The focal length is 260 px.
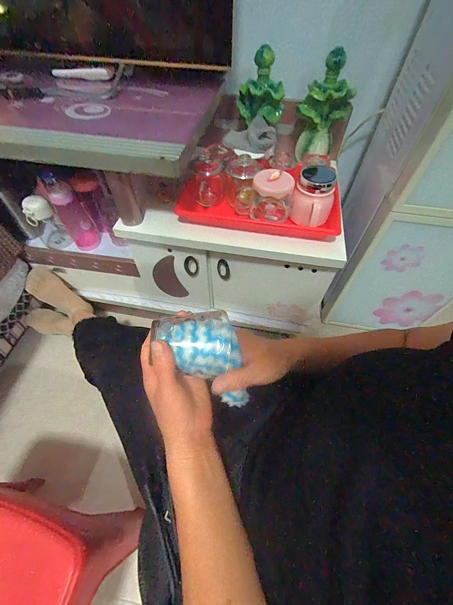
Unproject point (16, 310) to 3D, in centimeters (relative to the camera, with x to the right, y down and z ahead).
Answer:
(-63.4, 2.4, 78.1)

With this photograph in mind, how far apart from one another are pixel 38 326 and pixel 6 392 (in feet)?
0.690

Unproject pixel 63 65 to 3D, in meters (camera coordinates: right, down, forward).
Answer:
(-0.414, -0.602, 0.656)

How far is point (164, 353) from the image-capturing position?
260mm

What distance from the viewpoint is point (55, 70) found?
667 mm

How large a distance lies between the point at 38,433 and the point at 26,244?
0.552 m

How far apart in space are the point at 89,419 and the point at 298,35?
111.0 cm

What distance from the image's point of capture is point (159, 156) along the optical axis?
17.59 inches

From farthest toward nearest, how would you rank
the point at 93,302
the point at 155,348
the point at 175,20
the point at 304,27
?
the point at 93,302, the point at 175,20, the point at 304,27, the point at 155,348

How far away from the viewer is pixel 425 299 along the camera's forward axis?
74.7cm

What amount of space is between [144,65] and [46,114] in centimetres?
28.8

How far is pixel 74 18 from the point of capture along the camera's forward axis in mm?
574

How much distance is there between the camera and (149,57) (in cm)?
61.2

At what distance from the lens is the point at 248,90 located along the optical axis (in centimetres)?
62.0

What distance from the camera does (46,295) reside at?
2.652ft

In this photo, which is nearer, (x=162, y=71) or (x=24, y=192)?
(x=162, y=71)

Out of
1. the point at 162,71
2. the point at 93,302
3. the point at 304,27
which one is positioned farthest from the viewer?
the point at 93,302

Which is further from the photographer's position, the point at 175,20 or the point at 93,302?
the point at 93,302

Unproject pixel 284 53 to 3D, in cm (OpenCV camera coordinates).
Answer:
(13.4, -57.2, 59.4)

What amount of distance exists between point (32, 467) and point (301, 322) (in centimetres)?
85.9

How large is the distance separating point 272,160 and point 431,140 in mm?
311

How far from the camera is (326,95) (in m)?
0.636

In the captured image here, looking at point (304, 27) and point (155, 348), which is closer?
point (155, 348)
